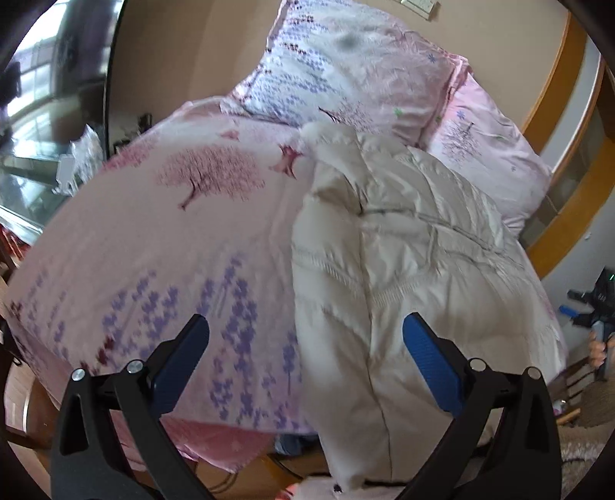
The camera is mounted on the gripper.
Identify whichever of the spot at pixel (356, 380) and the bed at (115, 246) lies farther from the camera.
the bed at (115, 246)
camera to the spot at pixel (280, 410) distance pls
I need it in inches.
4.6in
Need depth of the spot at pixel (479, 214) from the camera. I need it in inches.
12.6in
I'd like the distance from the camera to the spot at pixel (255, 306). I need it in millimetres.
161mm
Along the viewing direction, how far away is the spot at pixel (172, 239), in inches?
6.7in
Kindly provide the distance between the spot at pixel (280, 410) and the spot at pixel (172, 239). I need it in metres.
0.150m
